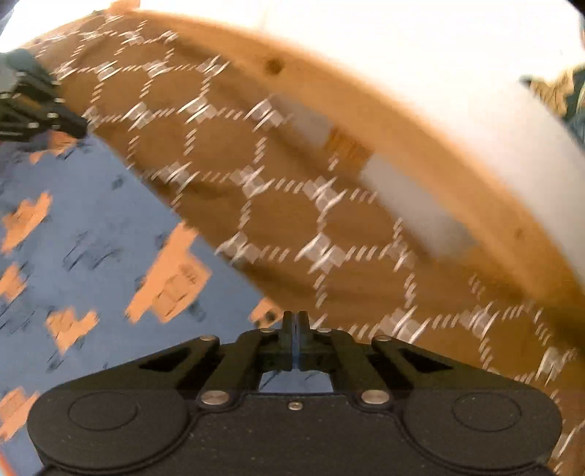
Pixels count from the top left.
From the viewpoint of this photo, the spot at pixel <176, 133> is 0.249m away.
For the spot at pixel <313, 147> versus the spot at pixel <404, 303>, closer to the camera is the spot at pixel <404, 303>.
The distance from the camera to the spot at pixel <504, 200> is 0.183m.
Out of the spot at pixel <229, 445> and the spot at pixel <365, 225>, closest to the camera is the spot at pixel <229, 445>.
